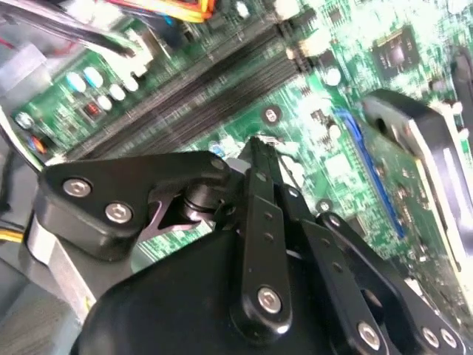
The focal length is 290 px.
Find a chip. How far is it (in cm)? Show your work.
Pixel: (395, 53)
Endpoints: (388, 36), (405, 70)
Size in the image = sqrt((405 - 388)^2 + (70 - 36)^2) = 38 px
True size: about 2.1 cm
Distance from the camera = focal length * true size / size in the image = 290 * 2.1 / 38 = 16.0 cm
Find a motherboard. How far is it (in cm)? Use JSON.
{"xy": [281, 72], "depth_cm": 15.2}
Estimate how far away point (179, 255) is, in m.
0.073
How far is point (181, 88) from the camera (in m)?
0.152
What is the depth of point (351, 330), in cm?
6.5
